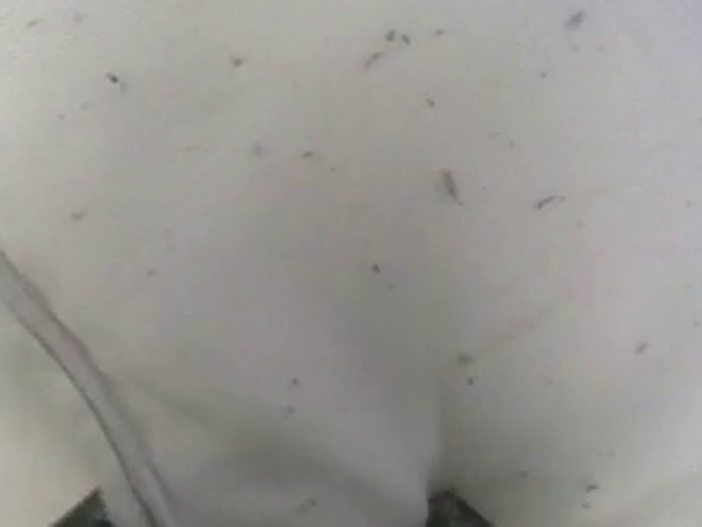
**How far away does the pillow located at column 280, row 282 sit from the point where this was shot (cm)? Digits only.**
12.0

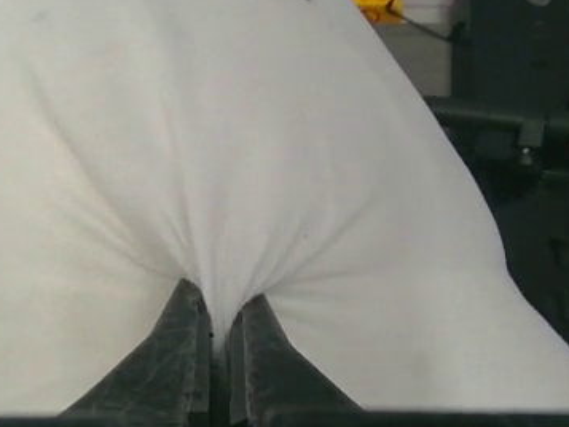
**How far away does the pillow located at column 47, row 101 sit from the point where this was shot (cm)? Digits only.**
16.9

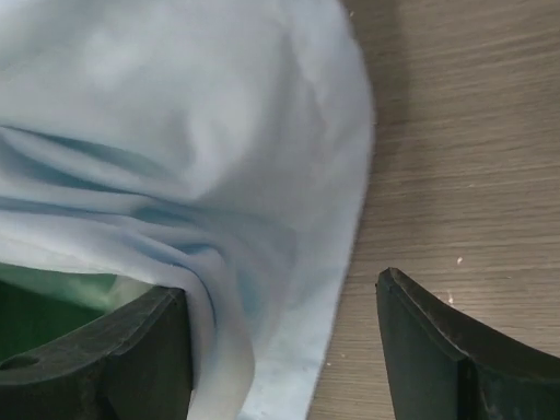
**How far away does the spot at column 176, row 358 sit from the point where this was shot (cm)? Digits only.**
11.5

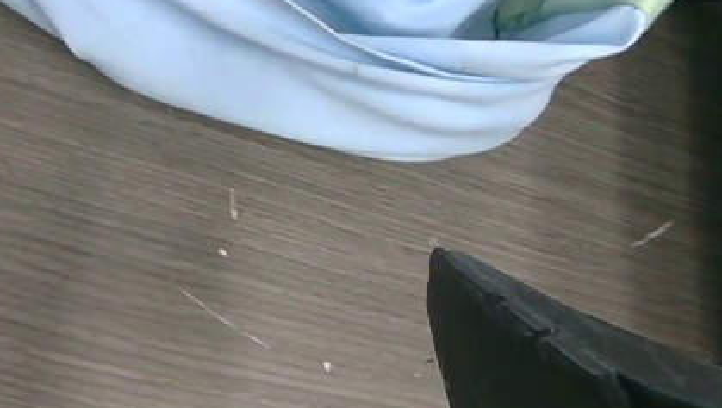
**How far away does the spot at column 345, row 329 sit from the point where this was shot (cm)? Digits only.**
27.4

